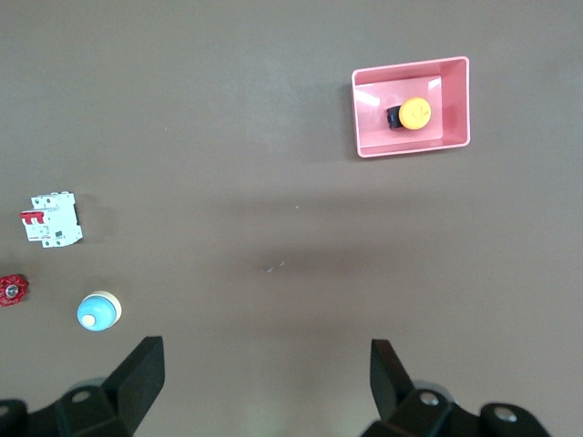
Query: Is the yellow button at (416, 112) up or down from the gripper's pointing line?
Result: Up
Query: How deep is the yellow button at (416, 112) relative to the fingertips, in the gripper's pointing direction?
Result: About 11 in
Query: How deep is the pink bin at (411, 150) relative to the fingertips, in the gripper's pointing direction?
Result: About 12 in
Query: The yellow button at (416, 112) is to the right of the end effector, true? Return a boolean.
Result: True
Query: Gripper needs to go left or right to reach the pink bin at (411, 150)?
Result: Right
